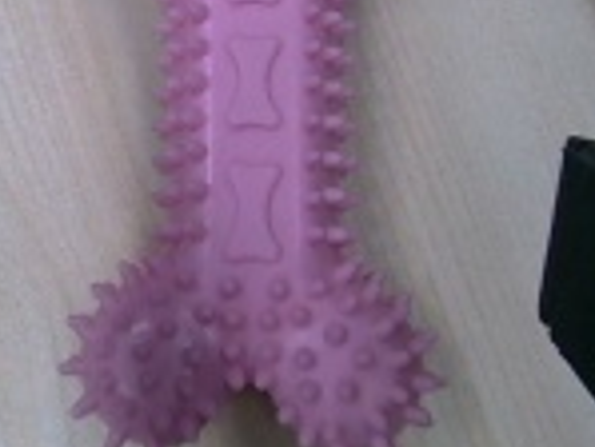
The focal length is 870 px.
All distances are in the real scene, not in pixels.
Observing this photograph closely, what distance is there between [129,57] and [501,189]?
7.4 cm

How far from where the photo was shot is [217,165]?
136mm

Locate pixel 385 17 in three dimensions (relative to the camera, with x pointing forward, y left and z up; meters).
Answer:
(0.169, -0.017, 0.040)

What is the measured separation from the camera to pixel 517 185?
16.8cm

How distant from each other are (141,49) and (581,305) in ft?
0.319

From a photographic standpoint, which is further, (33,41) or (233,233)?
(33,41)

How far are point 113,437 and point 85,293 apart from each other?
33 mm

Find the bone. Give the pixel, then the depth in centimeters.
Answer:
(249,109), 13.7 centimeters

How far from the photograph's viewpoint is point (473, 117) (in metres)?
0.168

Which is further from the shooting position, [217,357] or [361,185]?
[361,185]

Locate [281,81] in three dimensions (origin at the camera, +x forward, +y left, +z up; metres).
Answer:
(0.138, 0.003, 0.023)

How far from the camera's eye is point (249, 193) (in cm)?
13.6

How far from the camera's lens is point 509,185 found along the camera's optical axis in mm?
168

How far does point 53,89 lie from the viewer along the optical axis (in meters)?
0.163

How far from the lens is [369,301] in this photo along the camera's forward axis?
137 mm

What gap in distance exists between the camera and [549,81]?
170mm
